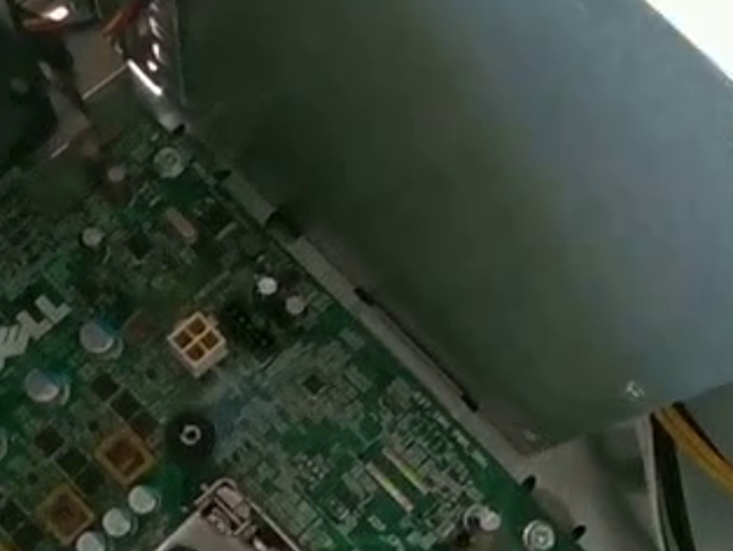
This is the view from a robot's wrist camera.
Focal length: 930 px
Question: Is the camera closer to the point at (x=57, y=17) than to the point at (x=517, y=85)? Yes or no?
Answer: no

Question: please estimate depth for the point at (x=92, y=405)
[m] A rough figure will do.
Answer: 0.22 m

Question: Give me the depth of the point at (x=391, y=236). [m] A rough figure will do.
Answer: 0.21 m

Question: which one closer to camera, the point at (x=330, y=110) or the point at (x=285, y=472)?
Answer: the point at (x=330, y=110)

